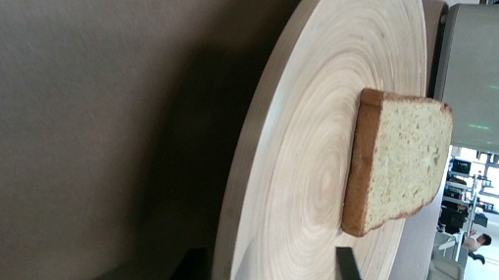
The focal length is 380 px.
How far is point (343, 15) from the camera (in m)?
0.212
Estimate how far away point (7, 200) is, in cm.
10.1
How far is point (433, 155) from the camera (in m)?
0.374
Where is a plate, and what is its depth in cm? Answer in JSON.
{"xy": [303, 129], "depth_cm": 21.7}
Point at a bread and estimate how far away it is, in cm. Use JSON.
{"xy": [396, 158], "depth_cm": 31.2}
